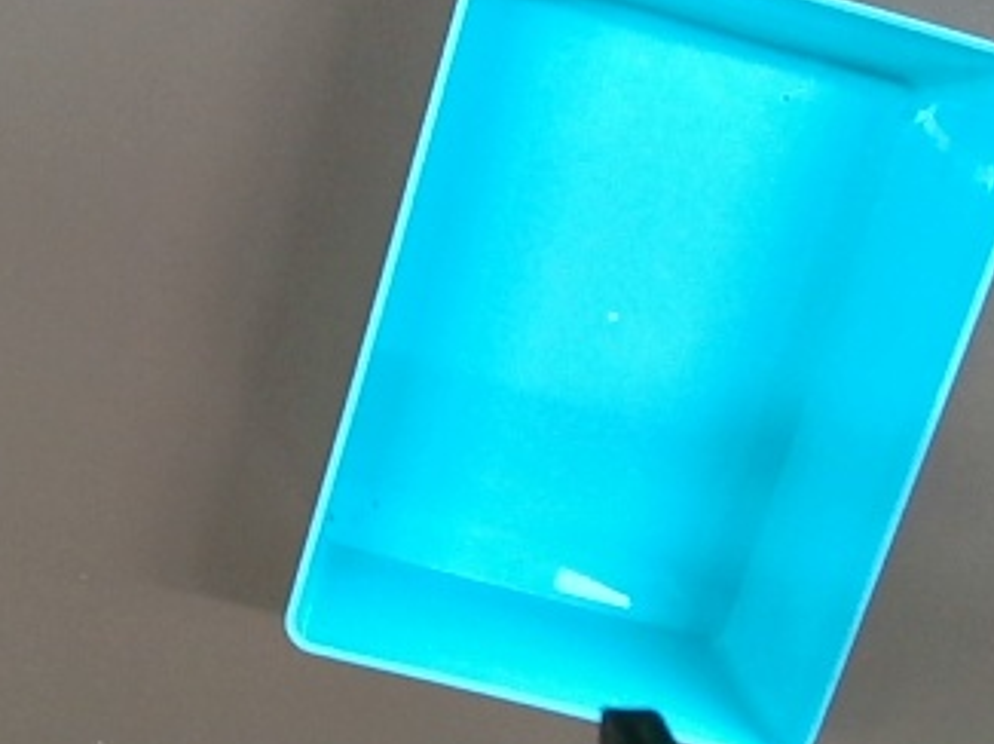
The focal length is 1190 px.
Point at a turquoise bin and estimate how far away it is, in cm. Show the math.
Location: (711, 206)
Edges: (382, 269), (933, 424)
Span in pixels = sqrt((933 - 382)^2 + (424 - 269)^2) = 572 px
Physical span: about 25.2 cm
Depth = focal length * physical span / span in pixels = 1190 * 25.2 / 572 = 52.4 cm
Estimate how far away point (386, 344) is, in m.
0.589
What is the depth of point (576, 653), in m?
0.557
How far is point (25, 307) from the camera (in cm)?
58.8
